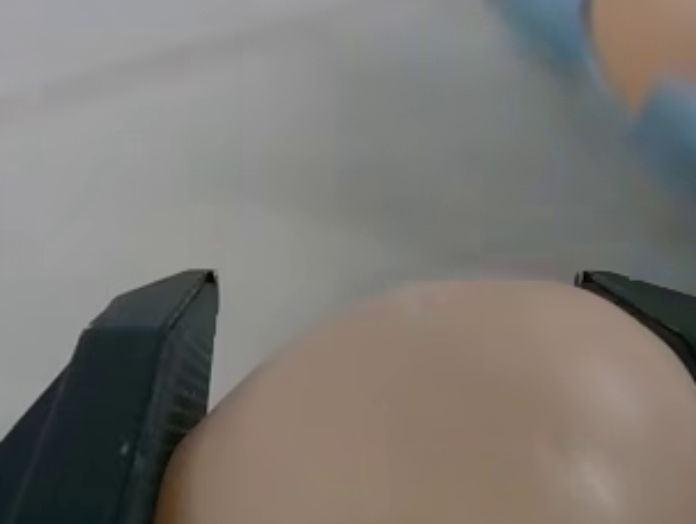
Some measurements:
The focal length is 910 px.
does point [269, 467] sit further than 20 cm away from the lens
No.
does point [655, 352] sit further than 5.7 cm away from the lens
Yes.
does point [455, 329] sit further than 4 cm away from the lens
Yes.
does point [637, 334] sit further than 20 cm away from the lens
No.
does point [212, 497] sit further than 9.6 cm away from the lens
No.
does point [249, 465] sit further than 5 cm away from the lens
Yes.
